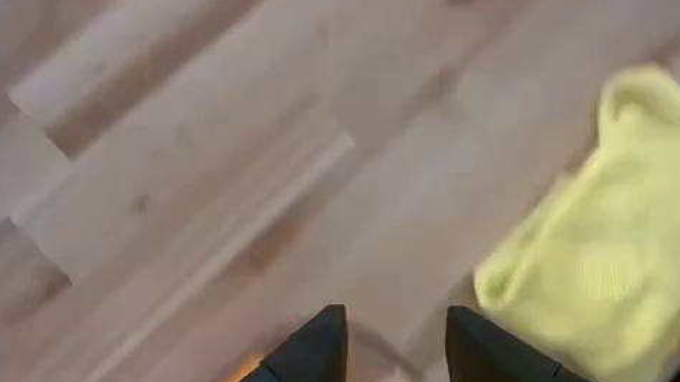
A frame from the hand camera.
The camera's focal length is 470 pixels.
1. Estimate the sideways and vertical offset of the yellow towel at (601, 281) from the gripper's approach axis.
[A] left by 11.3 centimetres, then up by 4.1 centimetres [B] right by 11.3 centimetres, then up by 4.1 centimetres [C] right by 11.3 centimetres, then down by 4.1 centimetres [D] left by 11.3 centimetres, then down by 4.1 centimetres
[C]
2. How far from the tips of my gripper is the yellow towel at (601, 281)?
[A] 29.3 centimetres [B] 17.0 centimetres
[B]
